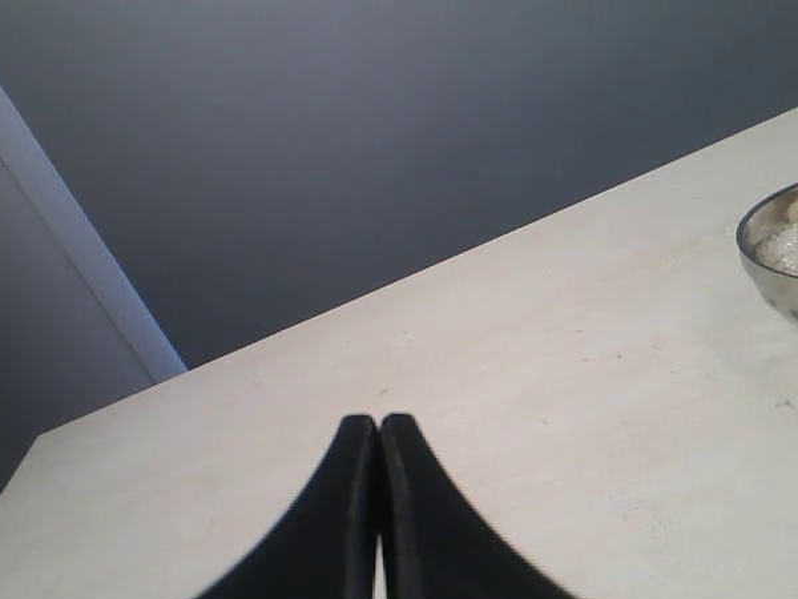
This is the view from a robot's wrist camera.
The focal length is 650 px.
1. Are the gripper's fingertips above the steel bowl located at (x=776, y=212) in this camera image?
No.
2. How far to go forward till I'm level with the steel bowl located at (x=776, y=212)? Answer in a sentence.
Along the gripper's pointing direction, the steel bowl located at (x=776, y=212) lies ahead of the fingertips by 32.4 cm.
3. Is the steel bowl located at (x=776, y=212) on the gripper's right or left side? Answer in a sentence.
To reach the steel bowl located at (x=776, y=212), the hand has to go right.
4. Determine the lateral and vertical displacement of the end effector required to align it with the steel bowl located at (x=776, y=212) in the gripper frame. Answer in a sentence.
The sideways and vertical offset from the gripper's axis to the steel bowl located at (x=776, y=212) is 26.5 cm right and 3.3 cm down.
